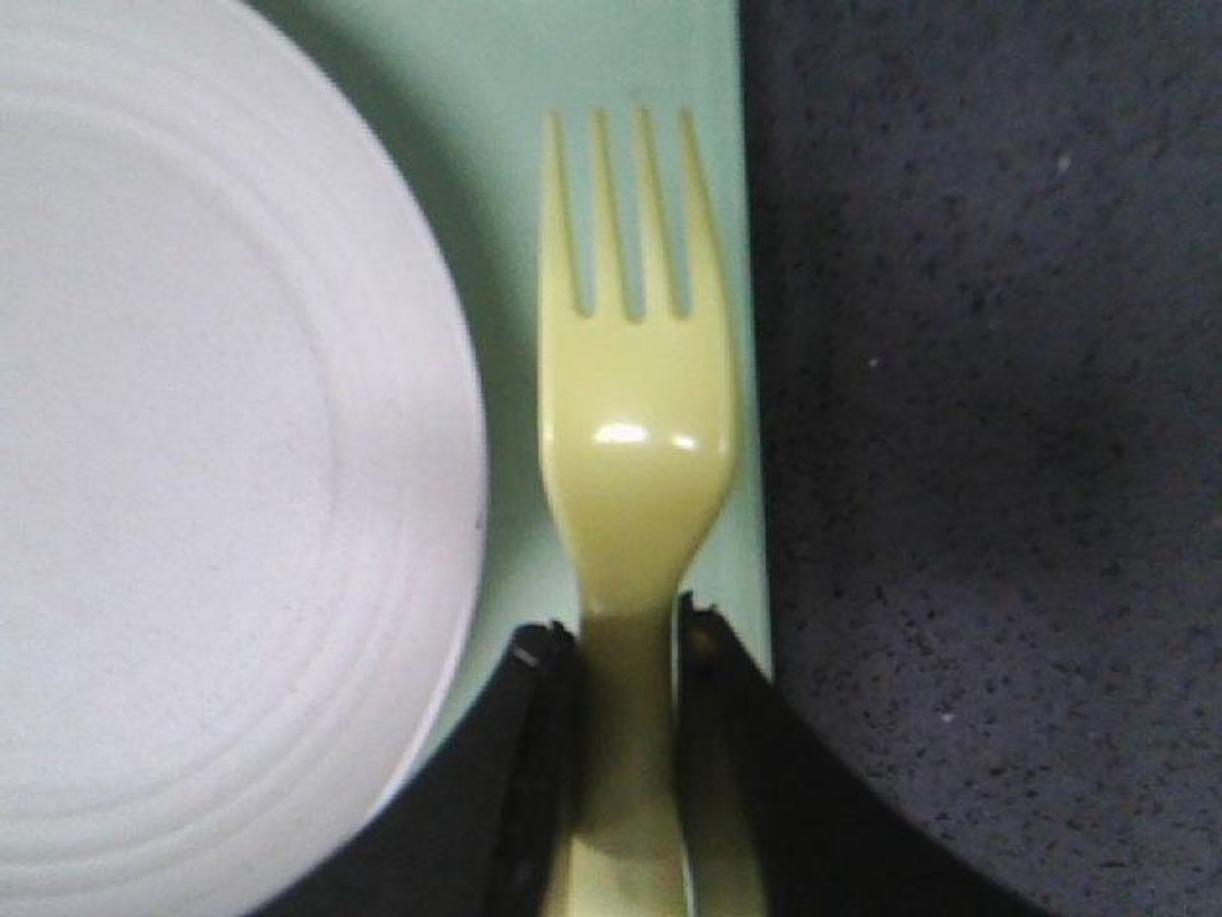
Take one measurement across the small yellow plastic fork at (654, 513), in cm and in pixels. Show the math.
Real span ≈ 2.0 cm
Endpoints: (552, 513), (716, 513)
Apparent span = 716 - 552 = 164 px
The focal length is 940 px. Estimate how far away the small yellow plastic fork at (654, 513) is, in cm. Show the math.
Distance = focal length × real span / apparent span = 940 × 2.0 / 164 = 11.5 cm
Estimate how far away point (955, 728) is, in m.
0.208
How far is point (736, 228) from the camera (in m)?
0.198
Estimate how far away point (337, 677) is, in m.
0.207
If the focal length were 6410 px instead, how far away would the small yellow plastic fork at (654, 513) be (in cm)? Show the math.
Distance = focal length × real span / apparent span = 6410 × 2.0 / 164 = 78.2 cm
